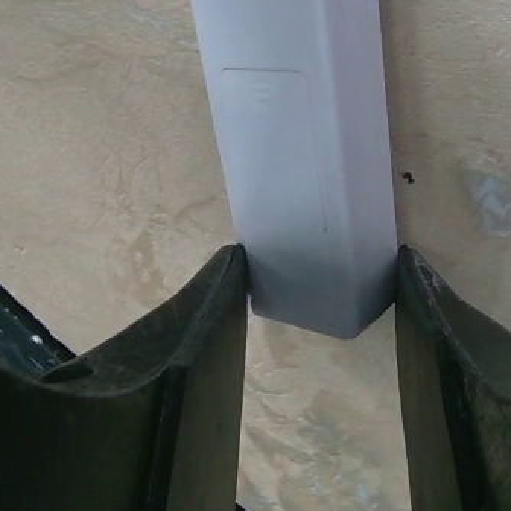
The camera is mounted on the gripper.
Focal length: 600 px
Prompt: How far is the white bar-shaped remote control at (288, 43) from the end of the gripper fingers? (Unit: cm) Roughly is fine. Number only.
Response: 6

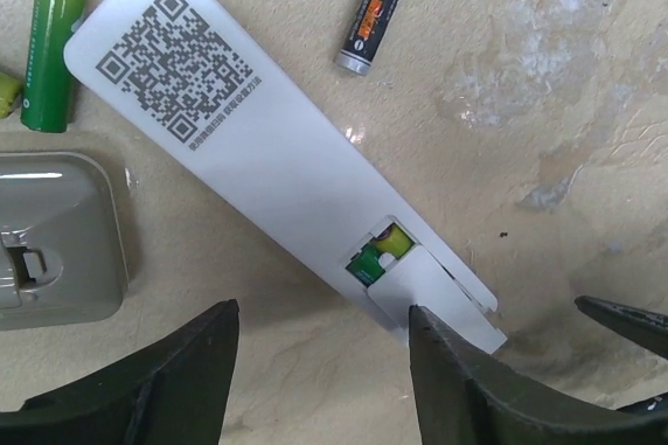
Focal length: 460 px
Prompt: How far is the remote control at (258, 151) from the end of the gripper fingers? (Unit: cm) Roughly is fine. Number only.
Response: 6

